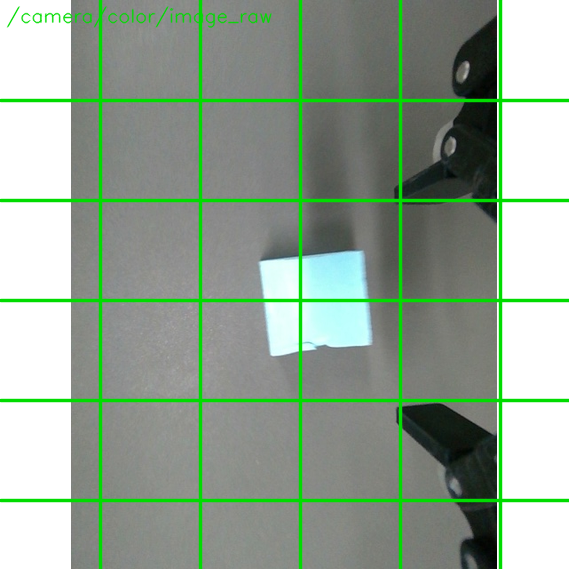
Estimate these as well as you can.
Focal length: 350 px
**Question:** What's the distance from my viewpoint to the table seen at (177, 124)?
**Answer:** 0.250 metres.

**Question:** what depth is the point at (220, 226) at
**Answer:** 0.256 metres.

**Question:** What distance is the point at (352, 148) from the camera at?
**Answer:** 0.261 metres.

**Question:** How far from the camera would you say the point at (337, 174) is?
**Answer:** 0.261 metres.

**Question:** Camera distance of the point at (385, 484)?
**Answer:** 0.276 metres.

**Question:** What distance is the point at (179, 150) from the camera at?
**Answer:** 0.251 metres.

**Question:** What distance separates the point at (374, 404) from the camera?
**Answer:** 0.272 metres.

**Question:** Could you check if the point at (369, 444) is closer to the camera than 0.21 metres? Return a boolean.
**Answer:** False

